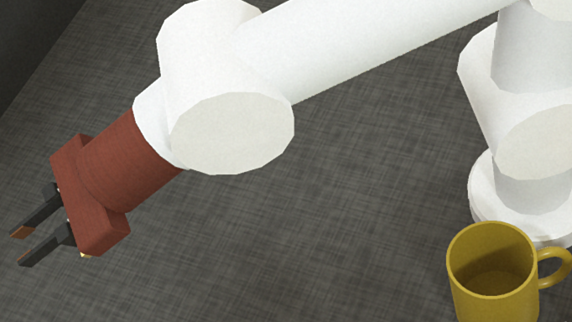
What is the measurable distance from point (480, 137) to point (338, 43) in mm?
389

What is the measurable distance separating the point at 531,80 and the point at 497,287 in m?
0.26

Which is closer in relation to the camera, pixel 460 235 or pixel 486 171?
pixel 460 235

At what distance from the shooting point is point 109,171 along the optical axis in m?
0.81

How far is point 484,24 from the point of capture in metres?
1.16

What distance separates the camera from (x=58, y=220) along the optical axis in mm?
1142

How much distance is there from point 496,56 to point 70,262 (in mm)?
570

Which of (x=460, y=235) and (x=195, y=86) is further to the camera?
(x=460, y=235)

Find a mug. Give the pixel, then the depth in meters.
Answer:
(496, 272), 0.956 meters

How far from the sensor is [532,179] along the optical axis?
0.86 meters

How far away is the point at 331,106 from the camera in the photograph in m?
1.14

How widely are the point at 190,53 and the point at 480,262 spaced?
1.254 ft

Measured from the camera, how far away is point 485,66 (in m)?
0.84

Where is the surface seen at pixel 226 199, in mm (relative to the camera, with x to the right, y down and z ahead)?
(-70, 45, 1100)

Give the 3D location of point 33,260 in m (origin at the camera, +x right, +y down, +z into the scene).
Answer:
(-0.239, 0.094, 0.883)

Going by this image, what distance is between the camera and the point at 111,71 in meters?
1.27

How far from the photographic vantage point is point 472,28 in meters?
1.16
